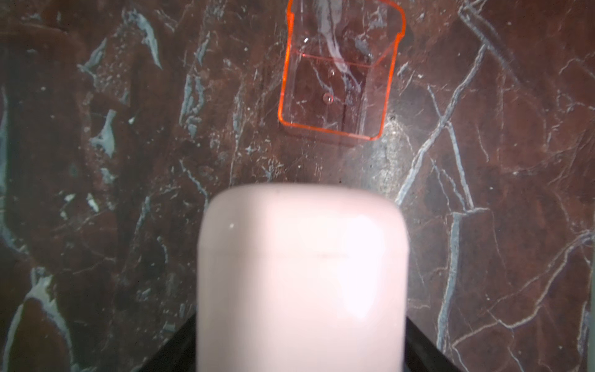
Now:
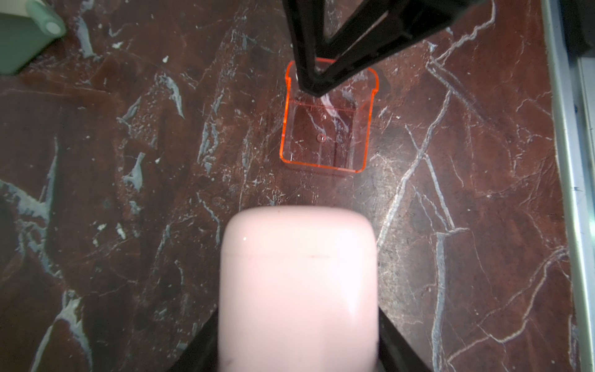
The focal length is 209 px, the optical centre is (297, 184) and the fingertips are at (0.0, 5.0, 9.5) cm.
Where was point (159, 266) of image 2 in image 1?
[140, 243]
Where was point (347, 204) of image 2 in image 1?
[354, 178]
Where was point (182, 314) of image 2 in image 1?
[168, 295]
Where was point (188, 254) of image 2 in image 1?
[172, 230]
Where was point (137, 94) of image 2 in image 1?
[101, 35]
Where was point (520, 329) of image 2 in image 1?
[531, 315]
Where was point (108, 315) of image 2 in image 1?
[85, 294]
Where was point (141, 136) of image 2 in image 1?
[109, 89]
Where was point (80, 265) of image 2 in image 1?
[48, 240]
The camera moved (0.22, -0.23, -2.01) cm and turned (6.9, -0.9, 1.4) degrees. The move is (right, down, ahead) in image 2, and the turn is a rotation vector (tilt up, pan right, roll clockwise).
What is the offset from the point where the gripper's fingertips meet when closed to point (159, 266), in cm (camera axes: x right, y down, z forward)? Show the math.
In image 1: (140, 243)
Lens distortion: small
Without the rotation = (140, 243) rotated by (-6.9, 0.9, -1.4) degrees = (140, 274)
Disparity in x = 140 − 159 = -19 px
Pixels from centre = 140 − 297 = -157 px
Depth = (focal length × move right − pixels from centre × move ahead) / disparity = (209 × 0.22 − (-157) × (-2.01)) / (-19) = (45.98 − 315.57) / (-19) = -269.59 / (-19) = 14.2 cm
Right of the camera ≈ -9.4 cm
Down from the camera ≈ 5.2 cm
From the fingertips = (right, down, depth) − fingertips = (-9.4, 5.2, 14.2) − (0.0, 5.0, 9.5) = (-9.4, 0.2, 4.7) cm
If I closed now, would that point be between the fingertips? no
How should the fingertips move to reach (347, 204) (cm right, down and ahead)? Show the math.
In image 1: (354, 178)
Lens distortion: small
Without the rotation = (354, 178) rotated by (-6.9, 0.9, -1.4) degrees = (358, 202)
Disparity in x = 358 − 347 = 11 px
Pixels from centre = 358 − 297 = 61 px
Depth = (focal length × move right − pixels from centre × move ahead) / disparity = (209 × 0.22 − 61 × (-2.01)) / 11 = (45.98 − (-122.61)) / 11 = 168.59 / 11 = 15.3 cm
Right of the camera = (x − centre x) × depth / focal length = (347 − 297) × 15.3 / 209 = 3.7 cm
Down from the camera = (y − centre y) × depth / focal length = (204 − 184) × 15.3 / 209 = 1.5 cm
From the fingertips = (right, down, depth) − fingertips = (3.7, 1.5, 15.3) − (0.0, 5.0, 9.5) = (3.7, -3.5, 5.8) cm
If I closed now, would that point be between the fingertips? no
